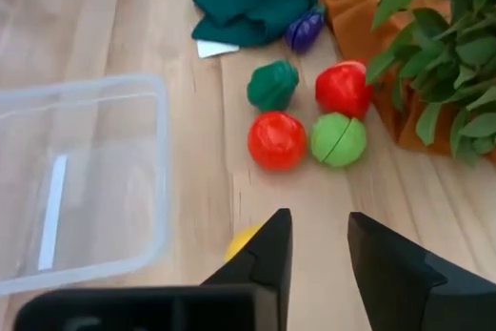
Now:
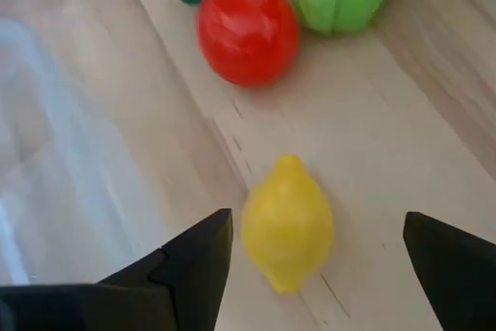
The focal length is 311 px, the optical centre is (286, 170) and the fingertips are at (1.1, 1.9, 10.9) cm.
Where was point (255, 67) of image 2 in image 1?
[273, 161]
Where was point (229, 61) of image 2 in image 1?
[260, 151]
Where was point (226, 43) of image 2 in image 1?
[263, 141]
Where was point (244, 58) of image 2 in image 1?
[269, 153]
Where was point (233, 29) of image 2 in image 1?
[271, 136]
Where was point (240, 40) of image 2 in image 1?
[271, 143]
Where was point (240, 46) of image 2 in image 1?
[270, 146]
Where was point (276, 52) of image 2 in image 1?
[288, 158]
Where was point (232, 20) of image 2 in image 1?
[272, 131]
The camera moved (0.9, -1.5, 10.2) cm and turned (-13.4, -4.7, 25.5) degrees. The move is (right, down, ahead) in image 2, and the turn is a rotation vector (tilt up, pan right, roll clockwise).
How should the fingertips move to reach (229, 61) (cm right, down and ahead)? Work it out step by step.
In image 1: (260, 151)
Lens distortion: small
Corrected for the turn = (260, 151) rotated by (13.4, 4.7, -25.5) degrees = (262, 86)
Disparity in x = 262 - 229 = 33 px
Pixels from centre = 262 - 286 = -24 px
Depth = (focal length · move right - pixels from centre · move ahead) / disparity = (311 · 0.9 - (-24) · 10.2) / 33 = (279.9 - (-244.8)) / 33 = 524.7 / 33 = 15.9 cm
Right of the camera = (x - centre x) · depth / focal length = (229 - 286) · 15.9 / 311 = -2.9 cm
Down from the camera = (y - centre y) · depth / focal length = (61 - 170) · 15.9 / 311 = -5.6 cm
From the fingertips = (right, down, depth) - fingertips = (-2.9, -5.6, 15.9) - (1.1, 1.9, 10.9) = (-4.0, -7.5, 5.0) cm
Is that point where the fingertips would close? no
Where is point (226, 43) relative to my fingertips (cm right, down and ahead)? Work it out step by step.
In image 1: (263, 141)
Lens distortion: small
Corrected for the turn = (263, 141) rotated by (13.4, 4.7, -25.5) degrees = (260, 75)
Disparity in x = 260 - 226 = 34 px
Pixels from centre = 260 - 286 = -26 px
Depth = (focal length · move right - pixels from centre · move ahead) / disparity = (311 · 0.9 - (-26) · 10.2) / 34 = (279.9 - (-265.2)) / 34 = 545.1 / 34 = 16.0 cm
Right of the camera = (x - centre x) · depth / focal length = (226 - 286) · 16.0 / 311 = -3.1 cm
Down from the camera = (y - centre y) · depth / focal length = (43 - 170) · 16.0 / 311 = -6.5 cm
From the fingertips = (right, down, depth) - fingertips = (-3.1, -6.5, 16.0) - (1.1, 1.9, 10.9) = (-4.2, -8.4, 5.1) cm
Is that point where the fingertips would close? no
